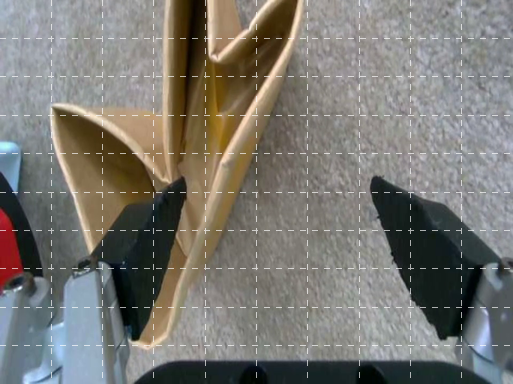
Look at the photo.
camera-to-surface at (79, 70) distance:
0.252 m
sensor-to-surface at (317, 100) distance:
0.158 m
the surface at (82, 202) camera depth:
0.120 m
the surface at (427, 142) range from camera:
0.136 m
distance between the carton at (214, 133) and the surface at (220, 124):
0.007 m
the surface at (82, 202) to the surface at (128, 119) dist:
0.039 m
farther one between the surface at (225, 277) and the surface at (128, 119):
The surface at (225, 277)
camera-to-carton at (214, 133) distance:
0.146 m
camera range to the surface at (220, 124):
0.142 m
